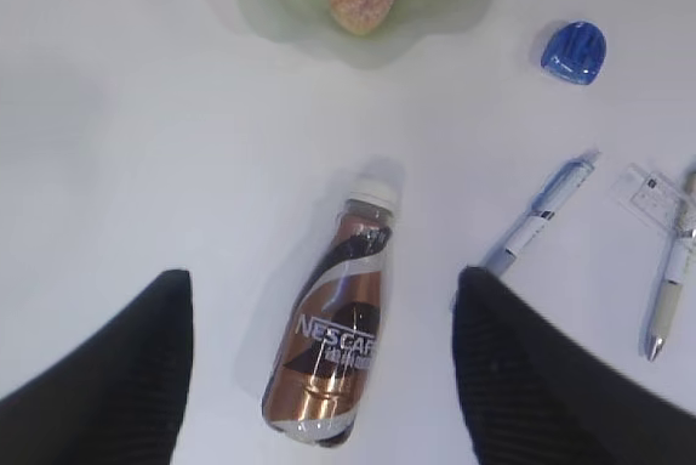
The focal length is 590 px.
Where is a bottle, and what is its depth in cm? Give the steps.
Pixel: (315, 386)
Opposite edges: (298, 440), (383, 184)
Apparent size = √((383 − 298)² + (440 − 184)²) = 270 px
Actual size ≈ 16.6 cm
Depth = focal length × actual size ÷ apparent size = 590 × 16.6 ÷ 270 = 36.3 cm
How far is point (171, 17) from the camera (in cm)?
43.8
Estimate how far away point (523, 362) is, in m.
0.09
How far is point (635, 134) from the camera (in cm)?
42.2
